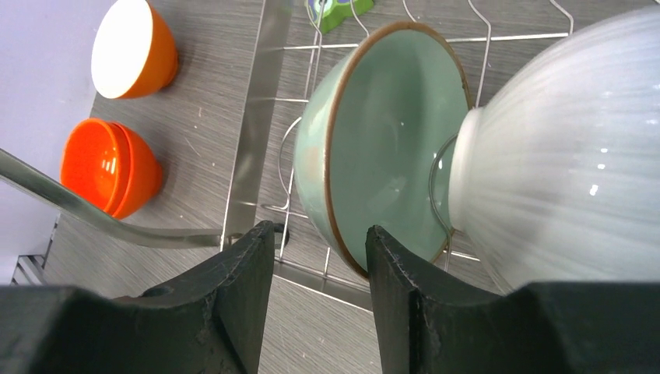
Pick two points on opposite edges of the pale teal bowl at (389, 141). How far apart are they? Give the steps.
Physical size ~ 10.8 cm
Opposite edges: (356, 272), (401, 22)
Size in the image = sqrt((401 - 356)**2 + (272 - 22)**2) = 254 px
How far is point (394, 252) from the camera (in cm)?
10.6
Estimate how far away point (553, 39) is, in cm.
21.3
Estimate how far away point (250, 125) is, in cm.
25.7
